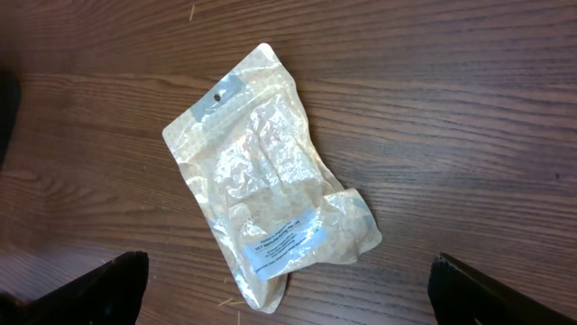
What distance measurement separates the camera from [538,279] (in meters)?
0.210

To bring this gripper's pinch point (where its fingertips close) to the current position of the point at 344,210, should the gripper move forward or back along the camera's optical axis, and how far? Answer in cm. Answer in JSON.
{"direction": "forward", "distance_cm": 14.1}

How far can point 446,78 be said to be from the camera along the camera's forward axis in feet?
0.800

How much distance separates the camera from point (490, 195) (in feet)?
0.738

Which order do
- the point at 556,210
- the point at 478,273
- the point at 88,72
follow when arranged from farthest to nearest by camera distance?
1. the point at 88,72
2. the point at 556,210
3. the point at 478,273

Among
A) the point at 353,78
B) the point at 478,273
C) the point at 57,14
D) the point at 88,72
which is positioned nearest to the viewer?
the point at 478,273

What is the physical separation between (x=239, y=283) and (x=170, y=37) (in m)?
0.307

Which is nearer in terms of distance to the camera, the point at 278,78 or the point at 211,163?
the point at 278,78

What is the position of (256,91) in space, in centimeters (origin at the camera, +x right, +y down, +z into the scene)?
(-2.8, -6.6, 27.6)

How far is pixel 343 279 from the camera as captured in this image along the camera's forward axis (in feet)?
0.864

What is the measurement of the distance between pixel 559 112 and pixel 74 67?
58.5cm

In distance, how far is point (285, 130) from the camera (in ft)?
0.850

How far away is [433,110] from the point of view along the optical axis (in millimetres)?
246

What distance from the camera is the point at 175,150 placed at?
1.039 ft

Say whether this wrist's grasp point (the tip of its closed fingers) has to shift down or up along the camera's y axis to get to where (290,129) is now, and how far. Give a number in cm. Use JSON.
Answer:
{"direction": "up", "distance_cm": 6.3}

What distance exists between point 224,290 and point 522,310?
296 mm

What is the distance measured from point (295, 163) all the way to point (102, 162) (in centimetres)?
30.0

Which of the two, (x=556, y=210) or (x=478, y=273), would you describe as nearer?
(x=478, y=273)

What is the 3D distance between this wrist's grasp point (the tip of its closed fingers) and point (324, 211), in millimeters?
146

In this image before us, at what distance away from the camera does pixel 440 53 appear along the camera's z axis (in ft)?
0.811

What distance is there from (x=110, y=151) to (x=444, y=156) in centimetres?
40.3

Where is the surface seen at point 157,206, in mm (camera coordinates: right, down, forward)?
(-157, 55, 356)

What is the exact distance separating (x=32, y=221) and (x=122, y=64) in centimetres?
29.0

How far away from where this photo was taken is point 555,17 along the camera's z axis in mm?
218

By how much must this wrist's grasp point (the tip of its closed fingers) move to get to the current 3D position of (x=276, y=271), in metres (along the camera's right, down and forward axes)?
(-0.008, 0.054, 0.142)

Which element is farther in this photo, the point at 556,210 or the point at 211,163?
the point at 211,163

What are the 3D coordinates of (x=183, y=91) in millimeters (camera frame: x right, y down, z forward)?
(-125, -84, 355)
